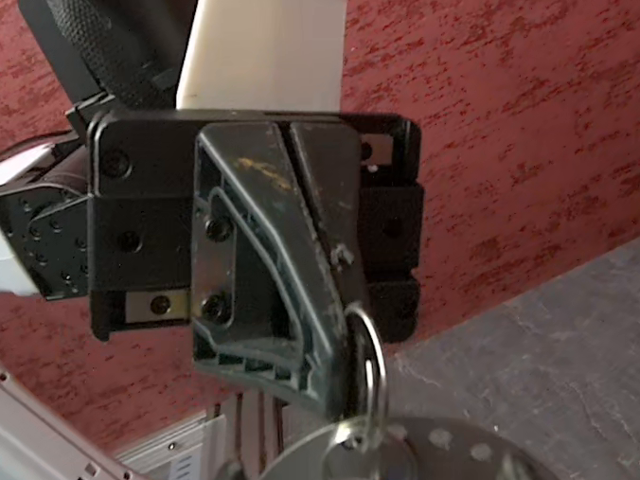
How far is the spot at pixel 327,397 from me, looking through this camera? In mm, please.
123
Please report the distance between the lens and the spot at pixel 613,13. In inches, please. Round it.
27
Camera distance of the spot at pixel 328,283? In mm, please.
131
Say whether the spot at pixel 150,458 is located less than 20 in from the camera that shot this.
nope
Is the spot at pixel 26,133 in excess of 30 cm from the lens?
yep
